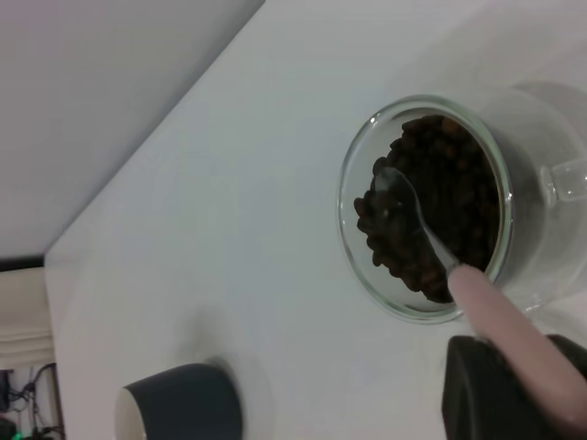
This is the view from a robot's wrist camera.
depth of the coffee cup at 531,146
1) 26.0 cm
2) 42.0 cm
1
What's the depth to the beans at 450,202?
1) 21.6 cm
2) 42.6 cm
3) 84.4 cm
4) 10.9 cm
1
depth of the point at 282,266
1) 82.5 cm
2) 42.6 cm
2
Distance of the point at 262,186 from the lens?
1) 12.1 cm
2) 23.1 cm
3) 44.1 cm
3
